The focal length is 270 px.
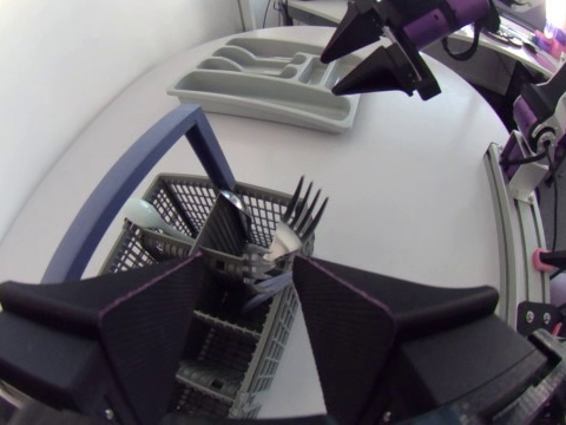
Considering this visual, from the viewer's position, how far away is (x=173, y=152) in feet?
1.405

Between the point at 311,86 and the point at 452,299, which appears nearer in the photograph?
the point at 452,299

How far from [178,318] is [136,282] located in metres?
0.029

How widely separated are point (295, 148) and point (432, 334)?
38.8 cm

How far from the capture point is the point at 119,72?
0.579 m

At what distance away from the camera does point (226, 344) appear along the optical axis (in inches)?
9.93

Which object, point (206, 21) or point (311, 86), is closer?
point (311, 86)

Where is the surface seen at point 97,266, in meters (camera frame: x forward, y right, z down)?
(0.314, -0.265, 0.084)

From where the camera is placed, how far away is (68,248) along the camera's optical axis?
8.6cm

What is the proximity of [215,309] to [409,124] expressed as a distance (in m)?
0.434

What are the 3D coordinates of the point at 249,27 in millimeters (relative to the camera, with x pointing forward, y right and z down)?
(761, -98, -636)

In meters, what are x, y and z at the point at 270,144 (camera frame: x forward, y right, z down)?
(0.421, -0.019, -0.109)

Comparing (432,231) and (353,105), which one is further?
(353,105)

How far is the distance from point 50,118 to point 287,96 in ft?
1.811

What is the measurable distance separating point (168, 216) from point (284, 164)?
0.646 ft

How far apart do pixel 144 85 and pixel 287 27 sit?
50.7 cm

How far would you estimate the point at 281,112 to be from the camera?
0.407 metres

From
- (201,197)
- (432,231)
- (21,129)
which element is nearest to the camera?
(201,197)

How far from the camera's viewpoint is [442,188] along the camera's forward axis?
0.353 metres

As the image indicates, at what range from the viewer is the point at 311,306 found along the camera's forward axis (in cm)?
9.7

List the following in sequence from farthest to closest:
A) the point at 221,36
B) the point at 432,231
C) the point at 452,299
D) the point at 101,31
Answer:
the point at 221,36 > the point at 101,31 > the point at 432,231 > the point at 452,299

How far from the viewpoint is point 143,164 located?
0.378ft

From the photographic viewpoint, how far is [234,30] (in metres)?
1.081
